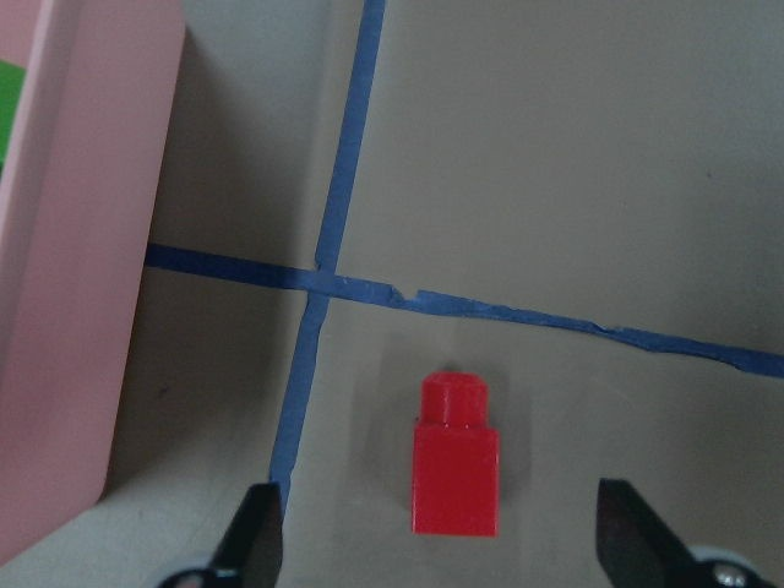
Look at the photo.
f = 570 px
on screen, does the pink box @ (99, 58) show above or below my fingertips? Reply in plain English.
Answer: The pink box @ (99, 58) appears above the fingertips in the image.
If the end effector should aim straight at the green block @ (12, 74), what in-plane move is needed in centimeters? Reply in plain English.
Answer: Slide 16.0 cm to the left and 13.5 cm up.
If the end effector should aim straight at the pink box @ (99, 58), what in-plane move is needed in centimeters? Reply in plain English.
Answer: Slide 10.3 cm to the left and 12.8 cm up.
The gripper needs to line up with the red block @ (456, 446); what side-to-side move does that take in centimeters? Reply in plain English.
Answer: Around 1.0 cm to the right.
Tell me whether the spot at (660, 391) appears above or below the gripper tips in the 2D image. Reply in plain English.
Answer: In the 2D image, the spot at (660, 391) is above the gripper tips.
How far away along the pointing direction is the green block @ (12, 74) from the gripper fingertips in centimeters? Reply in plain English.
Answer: About 7.3 cm along the axis.
